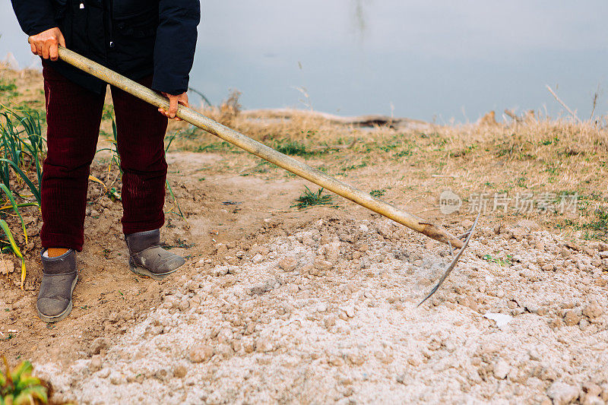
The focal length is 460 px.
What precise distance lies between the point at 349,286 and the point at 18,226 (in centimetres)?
212

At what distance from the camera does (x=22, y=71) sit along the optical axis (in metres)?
8.90

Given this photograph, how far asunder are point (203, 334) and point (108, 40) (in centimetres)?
143

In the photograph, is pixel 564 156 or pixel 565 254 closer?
pixel 565 254

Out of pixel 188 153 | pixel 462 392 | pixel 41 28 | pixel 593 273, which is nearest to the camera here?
pixel 462 392

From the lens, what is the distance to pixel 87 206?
341 centimetres

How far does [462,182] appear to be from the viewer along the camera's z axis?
413 centimetres

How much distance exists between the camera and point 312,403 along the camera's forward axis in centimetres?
161

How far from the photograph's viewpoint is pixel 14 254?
2680 millimetres

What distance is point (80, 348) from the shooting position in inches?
79.1

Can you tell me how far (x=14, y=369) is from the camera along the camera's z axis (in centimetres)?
190

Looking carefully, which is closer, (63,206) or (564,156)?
(63,206)

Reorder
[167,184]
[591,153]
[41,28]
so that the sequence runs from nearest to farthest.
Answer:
[41,28], [167,184], [591,153]

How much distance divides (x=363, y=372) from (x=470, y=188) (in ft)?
8.71

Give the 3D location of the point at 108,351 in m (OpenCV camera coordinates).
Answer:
(-0.83, 0.64, 1.98)

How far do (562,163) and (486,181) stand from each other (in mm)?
829

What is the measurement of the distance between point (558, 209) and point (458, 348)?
1.99 meters

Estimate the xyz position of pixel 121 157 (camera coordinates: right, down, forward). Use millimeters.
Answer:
(-975, -240, 2488)

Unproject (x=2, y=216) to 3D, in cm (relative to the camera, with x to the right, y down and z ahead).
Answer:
(-192, 9, 296)

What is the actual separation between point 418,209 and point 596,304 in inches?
62.2

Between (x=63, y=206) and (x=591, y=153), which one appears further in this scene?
(x=591, y=153)

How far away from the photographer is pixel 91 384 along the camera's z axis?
1.77m

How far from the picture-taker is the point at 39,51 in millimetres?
2080
